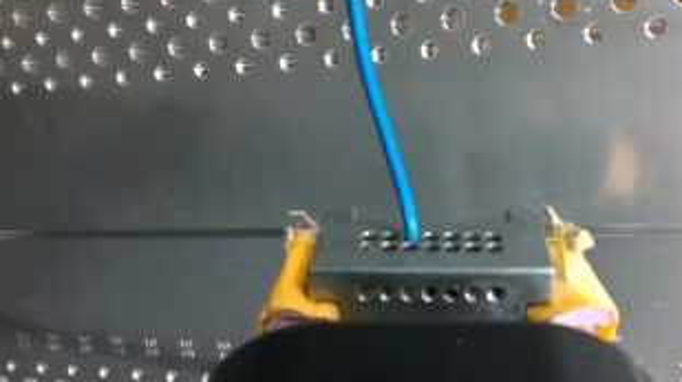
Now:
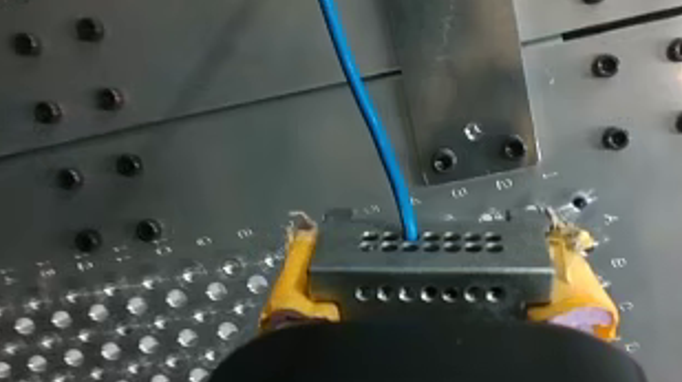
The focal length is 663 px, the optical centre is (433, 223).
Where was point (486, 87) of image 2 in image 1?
out of view
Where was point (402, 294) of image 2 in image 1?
moved
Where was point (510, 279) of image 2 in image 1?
moved
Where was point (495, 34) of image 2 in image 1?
out of view
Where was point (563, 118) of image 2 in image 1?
out of view
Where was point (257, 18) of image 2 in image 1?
out of view
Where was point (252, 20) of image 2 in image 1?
out of view
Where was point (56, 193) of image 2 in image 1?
out of view
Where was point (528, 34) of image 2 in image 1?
out of view
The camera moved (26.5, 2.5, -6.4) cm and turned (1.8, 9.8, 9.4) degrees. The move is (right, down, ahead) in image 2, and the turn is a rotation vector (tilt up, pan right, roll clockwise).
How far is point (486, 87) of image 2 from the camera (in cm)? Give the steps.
Same point in image 1: out of view, so can't triangulate
Estimated depth ~ 28.5 cm
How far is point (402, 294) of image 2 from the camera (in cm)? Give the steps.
Same point in image 1: it moved, so can't triangulate
Estimated depth ~ 11.7 cm
